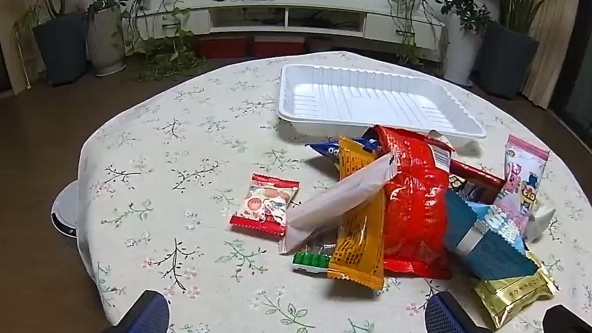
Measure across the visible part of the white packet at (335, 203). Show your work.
Actual span ≈ 2.1 cm
Edges: (327, 188), (343, 215)
Span in pixels = √((343 − 327)² + (215 − 188)²) = 31 px
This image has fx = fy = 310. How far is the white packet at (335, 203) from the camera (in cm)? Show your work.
Distance = focal length × actual span ÷ span in pixels = 310 × 2.1 ÷ 31 = 21.0 cm
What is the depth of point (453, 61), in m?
1.769
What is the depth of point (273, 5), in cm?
160.9
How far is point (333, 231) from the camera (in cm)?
23.5
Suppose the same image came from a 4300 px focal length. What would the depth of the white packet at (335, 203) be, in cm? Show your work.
Distance = focal length × actual span ÷ span in pixels = 4300 × 2.1 ÷ 31 = 291.3 cm
